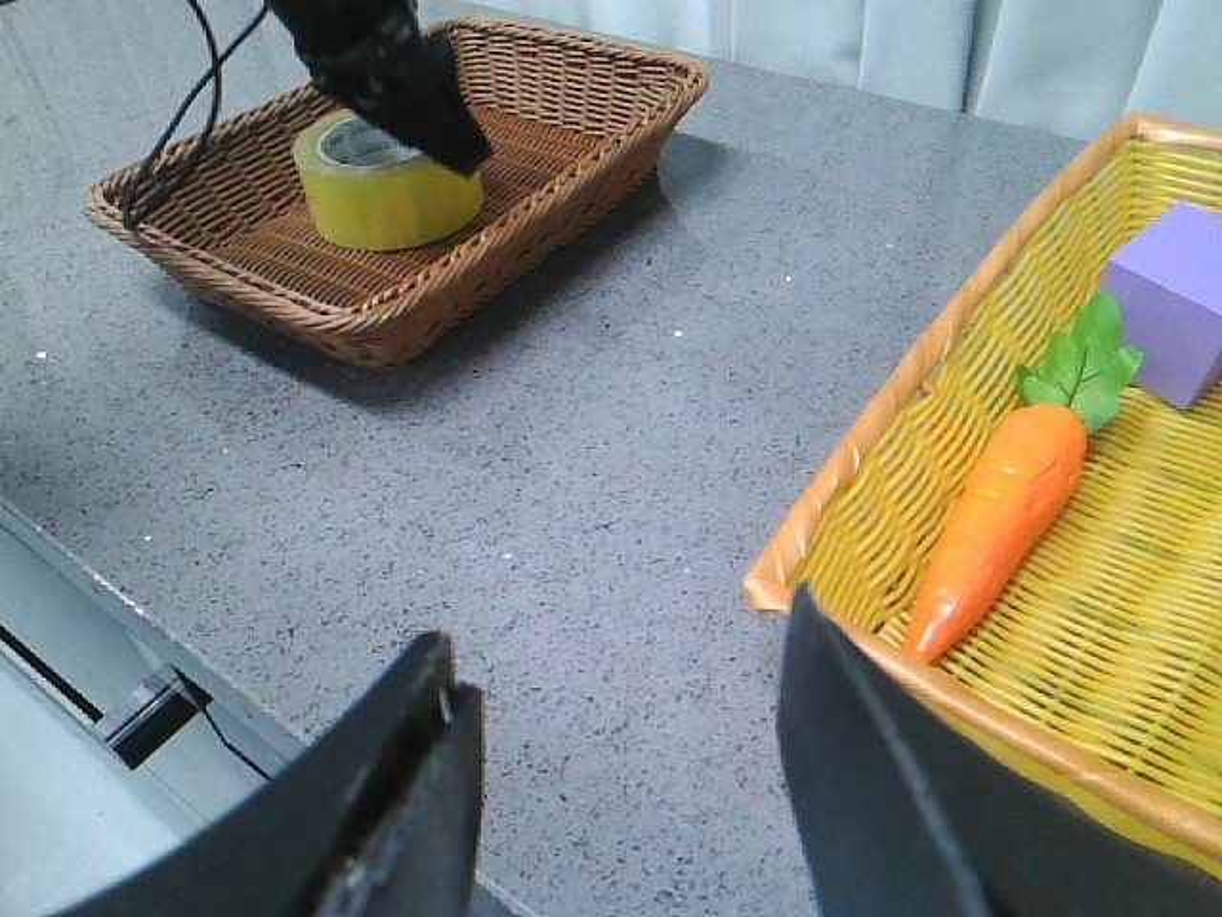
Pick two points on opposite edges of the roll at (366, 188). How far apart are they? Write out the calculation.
Physical size ~ 10.6 cm
Edges: (293, 154), (453, 230)
Size in pixels = sqrt((453 - 293)**2 + (230 - 154)**2) = 177 px
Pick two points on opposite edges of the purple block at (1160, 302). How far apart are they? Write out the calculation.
Physical size ~ 8.1 cm
Edges: (1160, 218), (1160, 394)
Size in pixels = 394 - 218 = 176 px
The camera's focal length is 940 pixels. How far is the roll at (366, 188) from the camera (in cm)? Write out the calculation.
Distance from the camera = focal length * physical size / size in pixels = 940 * 10.6 / 177 = 56.3 cm
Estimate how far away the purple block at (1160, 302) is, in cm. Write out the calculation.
Distance from the camera = focal length * physical size / size in pixels = 940 * 8.1 / 176 = 43.3 cm
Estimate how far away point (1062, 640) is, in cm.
36.3
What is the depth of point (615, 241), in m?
0.604
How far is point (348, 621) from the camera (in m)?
0.398
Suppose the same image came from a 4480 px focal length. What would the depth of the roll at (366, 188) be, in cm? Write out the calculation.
Distance from the camera = focal length * physical size / size in pixels = 4480 * 10.6 / 177 = 268.3 cm
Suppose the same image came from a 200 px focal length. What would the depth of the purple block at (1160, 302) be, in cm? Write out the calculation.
Distance from the camera = focal length * physical size / size in pixels = 200 * 8.1 / 176 = 9.2 cm
